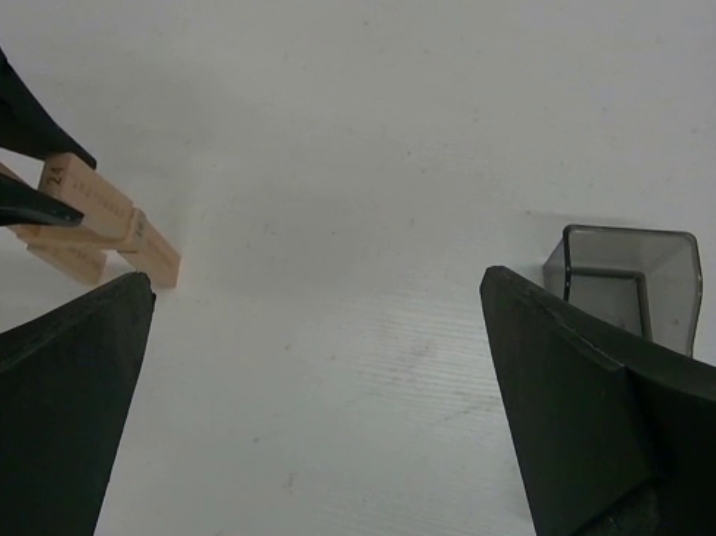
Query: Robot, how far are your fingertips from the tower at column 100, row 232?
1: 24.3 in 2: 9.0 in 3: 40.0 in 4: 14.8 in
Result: 2: 9.0 in
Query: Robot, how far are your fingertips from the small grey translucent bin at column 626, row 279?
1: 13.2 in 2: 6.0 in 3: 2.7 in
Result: 1: 13.2 in
